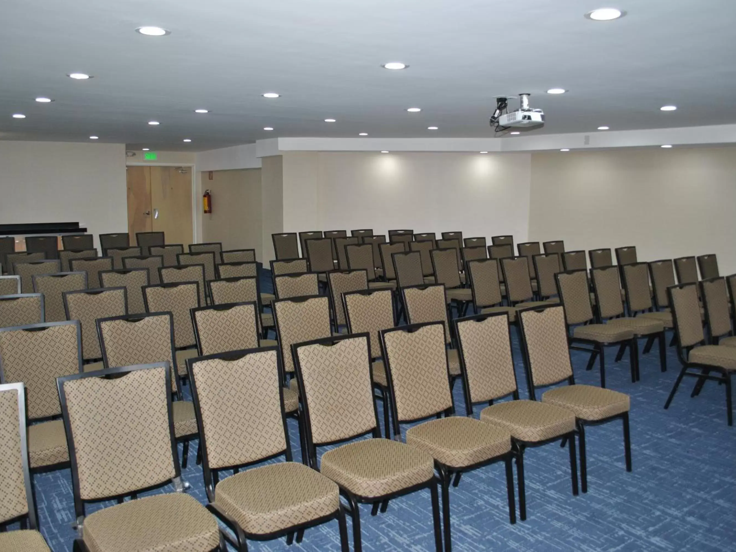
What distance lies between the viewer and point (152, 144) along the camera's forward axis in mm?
15053

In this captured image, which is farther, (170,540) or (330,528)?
(330,528)

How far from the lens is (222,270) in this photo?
6.79 metres

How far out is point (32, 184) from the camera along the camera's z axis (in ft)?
46.6

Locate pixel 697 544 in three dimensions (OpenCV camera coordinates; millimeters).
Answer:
(1705, 1389, 3335)

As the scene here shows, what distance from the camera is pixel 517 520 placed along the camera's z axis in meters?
3.59

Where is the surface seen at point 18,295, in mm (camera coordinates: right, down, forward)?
(-2471, 141, 4639)

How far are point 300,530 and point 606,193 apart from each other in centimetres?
1180

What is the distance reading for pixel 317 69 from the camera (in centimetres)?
570

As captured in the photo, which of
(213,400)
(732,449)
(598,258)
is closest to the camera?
(213,400)

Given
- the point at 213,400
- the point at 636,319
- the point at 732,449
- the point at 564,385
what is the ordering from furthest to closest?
1. the point at 636,319
2. the point at 564,385
3. the point at 732,449
4. the point at 213,400

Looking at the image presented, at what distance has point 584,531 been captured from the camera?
3.46 meters

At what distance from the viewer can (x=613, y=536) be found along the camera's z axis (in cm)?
341

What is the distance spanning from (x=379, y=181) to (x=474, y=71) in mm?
8780

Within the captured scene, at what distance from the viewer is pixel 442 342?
12.8ft

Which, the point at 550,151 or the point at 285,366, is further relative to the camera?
the point at 550,151

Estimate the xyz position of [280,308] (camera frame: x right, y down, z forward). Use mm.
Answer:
(-623, 232, 4649)

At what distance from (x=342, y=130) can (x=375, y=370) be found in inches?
290

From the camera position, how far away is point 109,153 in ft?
49.1

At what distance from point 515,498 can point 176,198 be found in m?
16.2

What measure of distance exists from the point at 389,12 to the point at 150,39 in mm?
1857

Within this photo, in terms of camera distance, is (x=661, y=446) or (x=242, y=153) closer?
(x=661, y=446)

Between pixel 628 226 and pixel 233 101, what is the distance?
8445 millimetres
